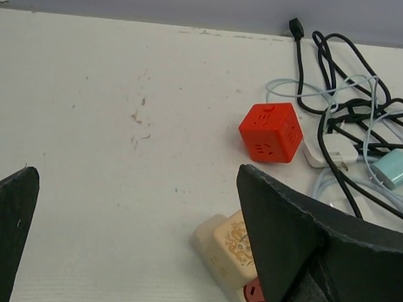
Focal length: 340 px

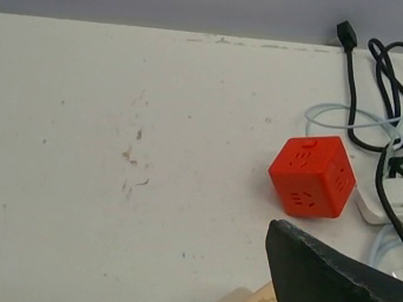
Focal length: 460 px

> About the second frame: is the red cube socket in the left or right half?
right
